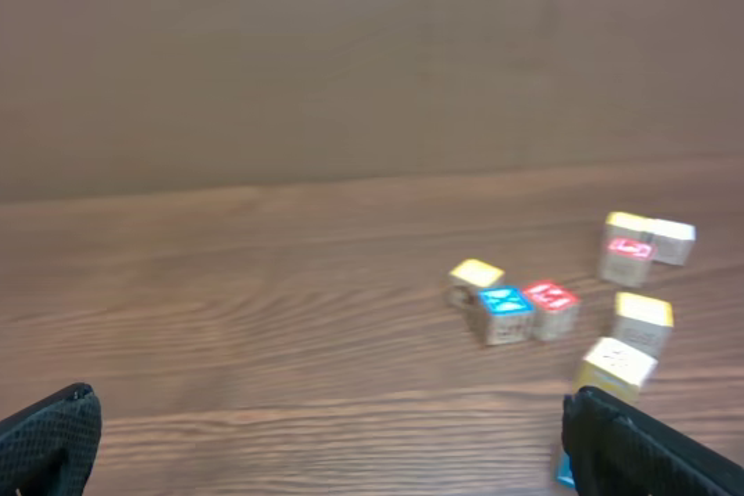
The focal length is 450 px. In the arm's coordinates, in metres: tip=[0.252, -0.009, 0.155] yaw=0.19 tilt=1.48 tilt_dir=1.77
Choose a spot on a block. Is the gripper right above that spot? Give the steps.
Block: pixel (643, 313)
Going straight down, the gripper lands: below the image
Offset right in the image ≈ 0.218 m
Offset up in the image ≈ 0.184 m
Image right, in the arm's axes = (cos(yaw), sin(yaw)) = (cos(0.19), sin(0.19)) = (0.982, 0.189)
Image up, in the arm's axes = (-sin(yaw), cos(yaw)) = (-0.189, 0.982)
Move = offset right × image right + offset up × image up = 0.218 × (0.982, 0.189) + 0.184 × (-0.189, 0.982) = (0.179, 0.222) m
Goal = tip + move = (0.252, -0.009) + (0.179, 0.222) = (0.431, 0.213) m
Distance to move = √(0.179² + 0.222²) = 0.285 m
Lined up (within 0.02 m)? 0.285 ≥ 0.02, so no
